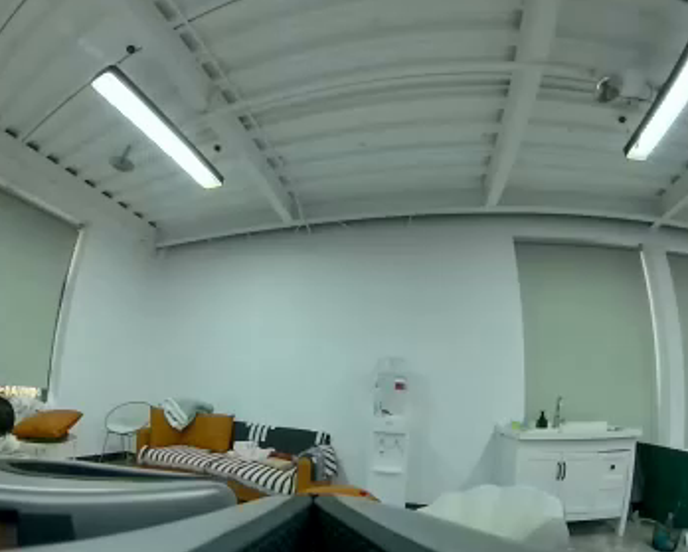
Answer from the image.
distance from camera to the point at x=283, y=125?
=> 2.128 meters
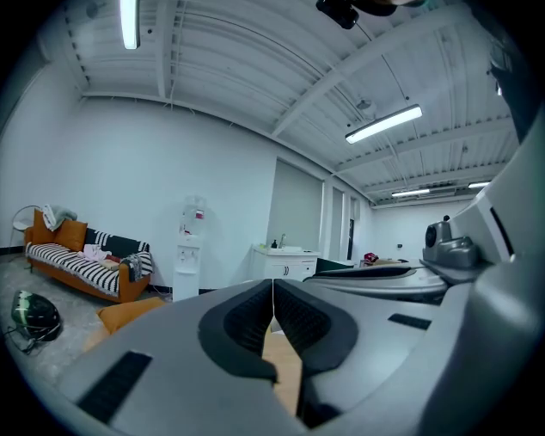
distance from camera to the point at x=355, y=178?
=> 3.269 meters
